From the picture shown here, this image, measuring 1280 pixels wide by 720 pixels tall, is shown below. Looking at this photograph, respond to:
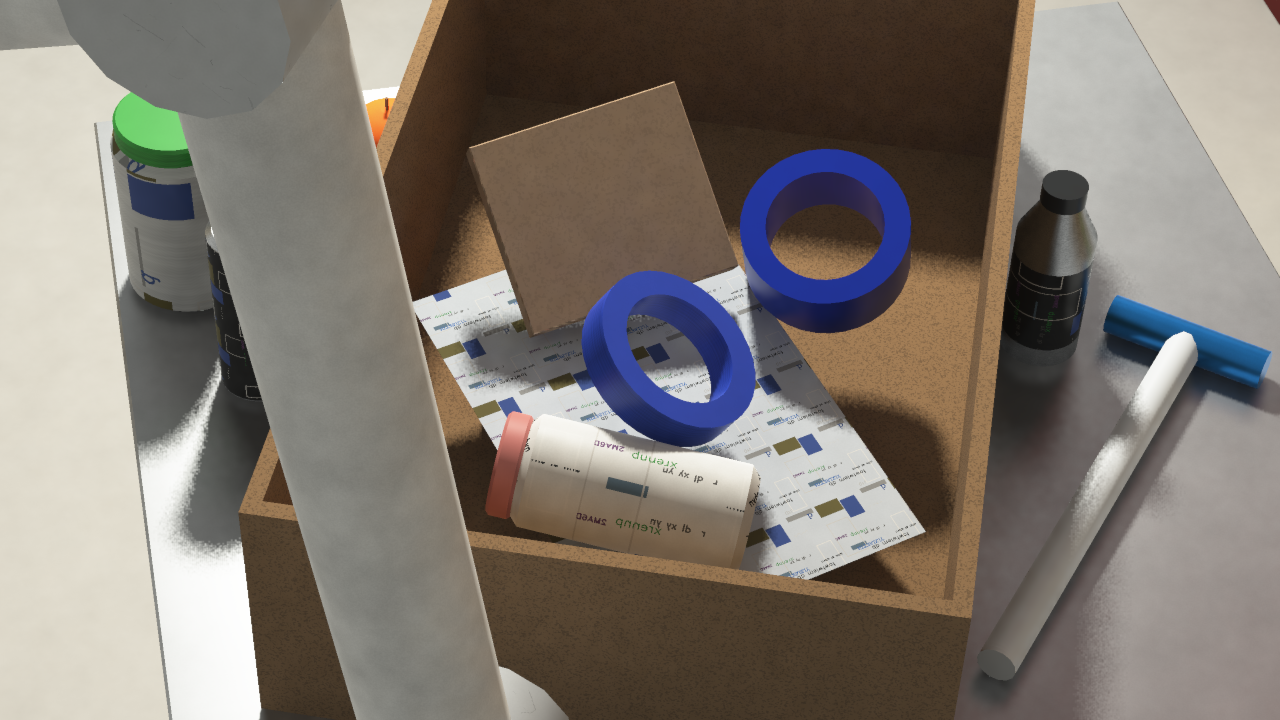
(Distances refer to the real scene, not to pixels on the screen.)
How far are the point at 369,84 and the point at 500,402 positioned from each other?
1.867 m

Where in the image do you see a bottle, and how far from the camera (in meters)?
(1049,273), 1.736 meters

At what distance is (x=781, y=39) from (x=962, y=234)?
0.190m

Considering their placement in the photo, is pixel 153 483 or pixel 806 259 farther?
pixel 806 259

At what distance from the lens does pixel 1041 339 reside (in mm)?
1777

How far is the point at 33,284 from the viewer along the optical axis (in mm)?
3183

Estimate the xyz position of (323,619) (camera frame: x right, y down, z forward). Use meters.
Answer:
(-0.179, 0.146, 1.501)

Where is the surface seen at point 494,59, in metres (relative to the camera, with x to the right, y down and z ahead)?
(-0.107, -0.221, 1.960)

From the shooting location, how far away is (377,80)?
3.482 m

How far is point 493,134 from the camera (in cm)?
195.1

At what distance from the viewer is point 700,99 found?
6.409 feet

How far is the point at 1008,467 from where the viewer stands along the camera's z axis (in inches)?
67.93

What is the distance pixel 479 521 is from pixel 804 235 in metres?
0.353

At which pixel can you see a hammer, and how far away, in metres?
(1115, 462), 1.696 metres

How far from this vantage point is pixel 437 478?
119.3 cm

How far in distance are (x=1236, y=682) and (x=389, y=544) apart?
63.5cm

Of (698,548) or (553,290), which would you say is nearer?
(698,548)

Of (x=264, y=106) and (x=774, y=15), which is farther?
(x=774, y=15)

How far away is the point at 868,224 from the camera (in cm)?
189.0
